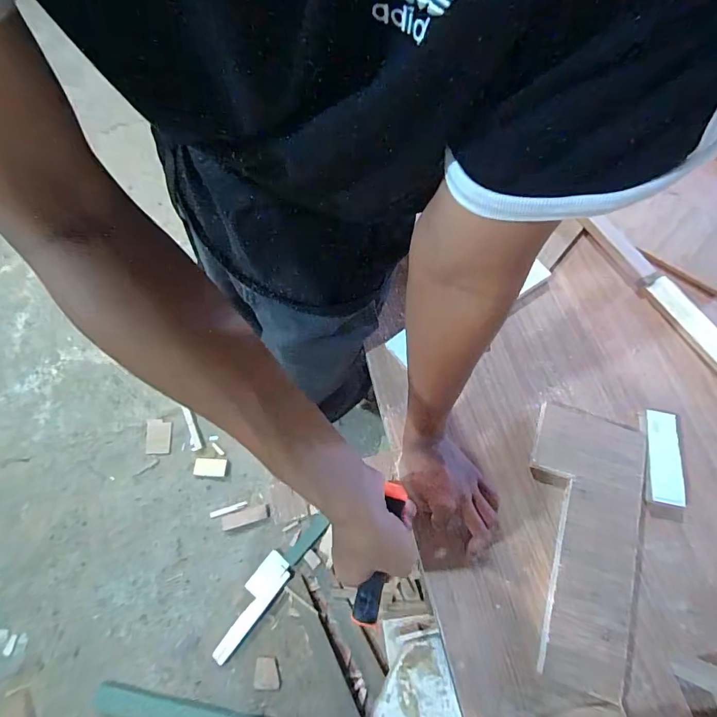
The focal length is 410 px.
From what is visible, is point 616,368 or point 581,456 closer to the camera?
point 581,456

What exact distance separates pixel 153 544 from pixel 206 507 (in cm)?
16.7

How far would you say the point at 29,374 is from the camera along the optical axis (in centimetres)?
135.2

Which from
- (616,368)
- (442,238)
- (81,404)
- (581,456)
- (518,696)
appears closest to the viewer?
(442,238)

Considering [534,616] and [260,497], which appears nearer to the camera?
[534,616]

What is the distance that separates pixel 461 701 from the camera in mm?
423

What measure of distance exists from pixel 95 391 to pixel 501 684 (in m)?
1.367

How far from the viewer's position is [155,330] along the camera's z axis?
26.0 centimetres

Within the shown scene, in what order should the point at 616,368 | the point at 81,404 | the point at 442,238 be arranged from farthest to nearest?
1. the point at 81,404
2. the point at 616,368
3. the point at 442,238

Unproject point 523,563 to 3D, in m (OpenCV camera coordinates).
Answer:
(0.188, 0.234, 0.467)

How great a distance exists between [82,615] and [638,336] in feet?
4.654

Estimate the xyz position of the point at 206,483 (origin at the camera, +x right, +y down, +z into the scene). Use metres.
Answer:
(-0.452, 0.372, 1.220)

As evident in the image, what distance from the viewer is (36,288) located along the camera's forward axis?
1500mm

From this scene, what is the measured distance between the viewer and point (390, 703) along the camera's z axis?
1.387ft

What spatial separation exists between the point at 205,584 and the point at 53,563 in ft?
1.434

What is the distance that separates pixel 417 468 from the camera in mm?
460

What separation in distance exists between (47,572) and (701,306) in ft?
5.216

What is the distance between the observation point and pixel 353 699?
994mm

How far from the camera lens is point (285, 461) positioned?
278 millimetres

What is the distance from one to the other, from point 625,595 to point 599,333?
328mm

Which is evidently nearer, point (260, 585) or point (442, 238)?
point (442, 238)

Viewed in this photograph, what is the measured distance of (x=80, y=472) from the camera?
124.0 centimetres

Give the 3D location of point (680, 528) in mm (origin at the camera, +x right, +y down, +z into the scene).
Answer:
(375, 198, 477)
